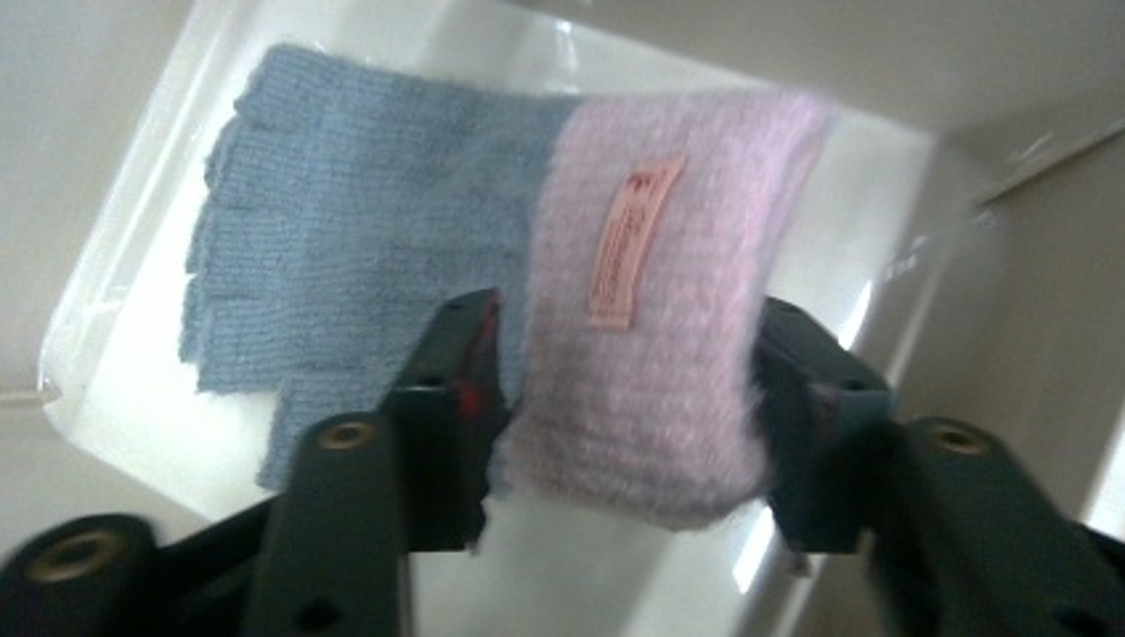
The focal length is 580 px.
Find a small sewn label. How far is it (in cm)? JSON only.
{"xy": [638, 203], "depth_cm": 9.0}
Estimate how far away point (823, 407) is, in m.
0.07
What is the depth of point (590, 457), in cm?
9.0
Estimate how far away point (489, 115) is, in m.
0.14
